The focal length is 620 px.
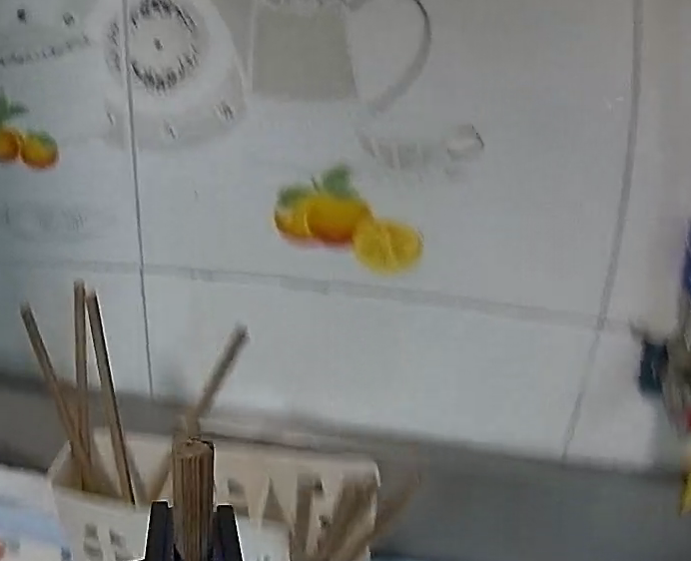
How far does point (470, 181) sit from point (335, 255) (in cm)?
10.3

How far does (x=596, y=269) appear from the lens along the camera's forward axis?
1.278 feet

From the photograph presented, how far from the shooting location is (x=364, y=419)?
45.3 cm

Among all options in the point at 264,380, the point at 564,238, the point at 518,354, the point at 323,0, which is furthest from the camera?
the point at 264,380

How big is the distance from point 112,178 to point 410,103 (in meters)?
0.211

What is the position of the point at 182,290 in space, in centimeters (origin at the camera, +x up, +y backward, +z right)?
(-0.7, -43.5, -11.8)

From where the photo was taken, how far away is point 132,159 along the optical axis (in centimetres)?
40.4

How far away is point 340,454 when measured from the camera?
0.434 m

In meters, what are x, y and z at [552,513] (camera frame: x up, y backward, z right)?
(-0.167, -0.429, 0.167)

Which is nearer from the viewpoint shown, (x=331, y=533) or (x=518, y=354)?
(x=331, y=533)

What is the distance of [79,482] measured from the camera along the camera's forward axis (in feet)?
1.143

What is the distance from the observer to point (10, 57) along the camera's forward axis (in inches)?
15.07

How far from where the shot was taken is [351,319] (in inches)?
16.77

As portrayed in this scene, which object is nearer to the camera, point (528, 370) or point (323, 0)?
point (323, 0)

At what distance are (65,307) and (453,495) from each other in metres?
0.336

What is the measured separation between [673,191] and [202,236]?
0.325 m

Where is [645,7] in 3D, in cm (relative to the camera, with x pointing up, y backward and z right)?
(17.3, -32.8, 19.8)

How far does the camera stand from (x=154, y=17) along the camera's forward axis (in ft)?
1.204

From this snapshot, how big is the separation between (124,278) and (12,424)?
0.181 meters

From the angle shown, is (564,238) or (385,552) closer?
(564,238)

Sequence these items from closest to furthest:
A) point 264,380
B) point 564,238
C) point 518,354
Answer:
point 564,238 < point 518,354 < point 264,380

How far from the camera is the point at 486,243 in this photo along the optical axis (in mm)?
395

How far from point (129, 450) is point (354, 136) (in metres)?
0.248
